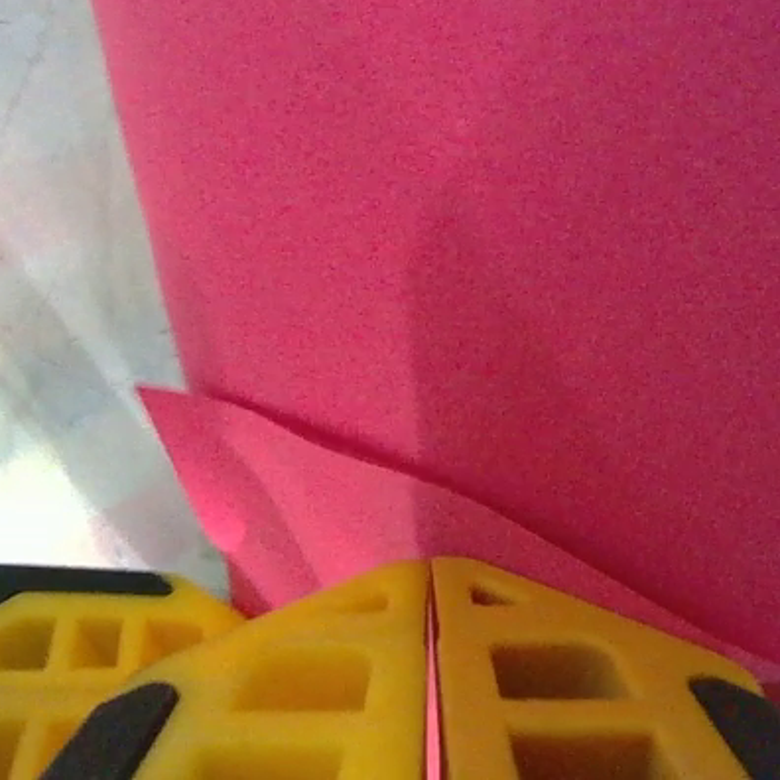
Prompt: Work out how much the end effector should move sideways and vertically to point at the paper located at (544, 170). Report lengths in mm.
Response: 9 to the right; 54 up

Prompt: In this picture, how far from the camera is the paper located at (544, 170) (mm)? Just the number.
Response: 66

